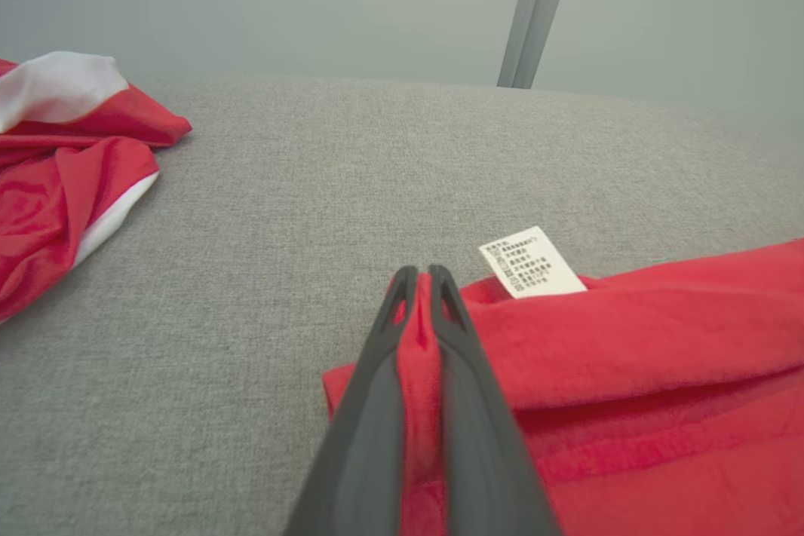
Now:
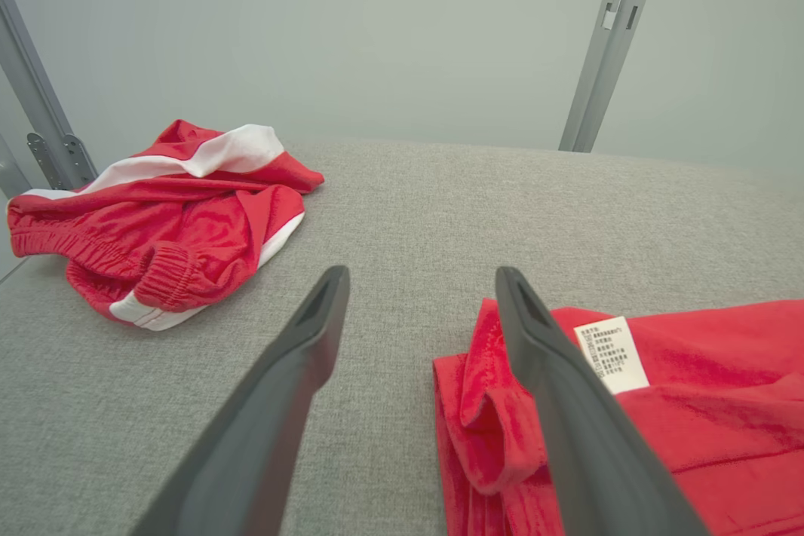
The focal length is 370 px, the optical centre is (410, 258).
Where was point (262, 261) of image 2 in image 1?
[87, 248]
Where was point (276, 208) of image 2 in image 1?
[112, 170]
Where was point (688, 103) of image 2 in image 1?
[628, 35]
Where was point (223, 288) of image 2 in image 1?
[12, 297]
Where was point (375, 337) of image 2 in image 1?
[248, 346]
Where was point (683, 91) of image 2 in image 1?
[624, 22]
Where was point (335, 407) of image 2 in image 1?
[182, 460]
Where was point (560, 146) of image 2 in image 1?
[499, 79]
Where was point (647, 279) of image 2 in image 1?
[595, 237]
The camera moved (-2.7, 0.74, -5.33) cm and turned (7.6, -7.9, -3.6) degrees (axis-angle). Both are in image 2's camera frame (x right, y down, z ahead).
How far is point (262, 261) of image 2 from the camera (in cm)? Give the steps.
In image 1: (87, 248)
Lens distortion: too large to triangulate
Estimated depth ≈ 23.1 cm
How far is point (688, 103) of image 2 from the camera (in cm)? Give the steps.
In image 1: (628, 35)
Lens distortion: too large to triangulate
Estimated depth ≈ 67.7 cm
